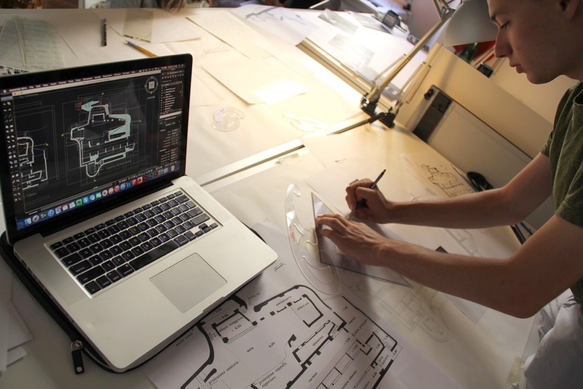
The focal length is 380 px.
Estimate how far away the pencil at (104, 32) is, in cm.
122.8
